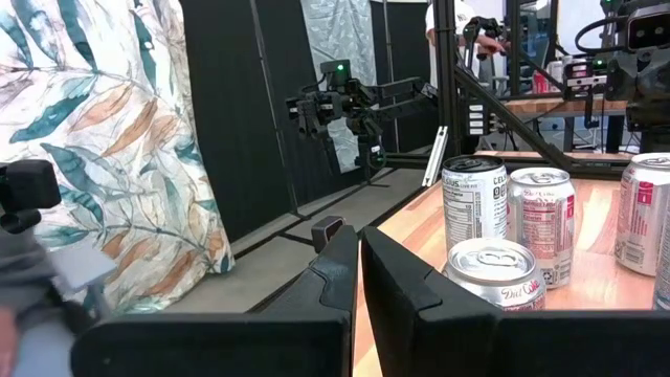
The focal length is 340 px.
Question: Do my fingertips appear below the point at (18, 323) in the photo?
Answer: No.

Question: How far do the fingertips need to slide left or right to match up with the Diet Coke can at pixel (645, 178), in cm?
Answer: Roughly 29.9 centimeters to the right for the Diet Coke can at pixel (645, 178).

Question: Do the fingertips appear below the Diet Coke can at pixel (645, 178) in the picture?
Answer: Yes.

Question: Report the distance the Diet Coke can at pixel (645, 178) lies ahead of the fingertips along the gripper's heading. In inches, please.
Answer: Approximately 8.6 inches.

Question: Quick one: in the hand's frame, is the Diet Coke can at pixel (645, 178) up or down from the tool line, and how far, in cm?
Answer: The TCP, moving up or down in the end effector's frame to center on the Diet Coke can at pixel (645, 178), needs to go 5.6 centimeters down.

